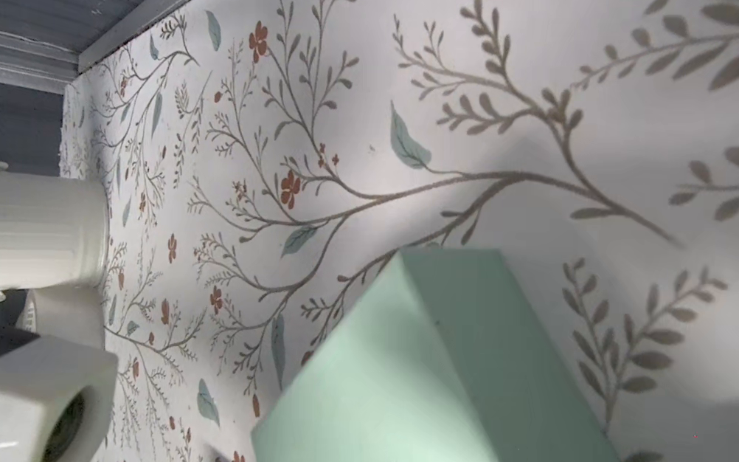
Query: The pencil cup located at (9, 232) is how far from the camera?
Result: 0.416 metres
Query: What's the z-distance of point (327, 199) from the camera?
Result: 0.197 metres
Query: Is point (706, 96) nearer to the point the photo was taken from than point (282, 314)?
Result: yes
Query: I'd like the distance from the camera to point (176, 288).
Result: 0.324 metres
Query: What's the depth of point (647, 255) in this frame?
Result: 0.099 metres
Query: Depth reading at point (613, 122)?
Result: 0.106 metres
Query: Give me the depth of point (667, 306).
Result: 0.095 metres
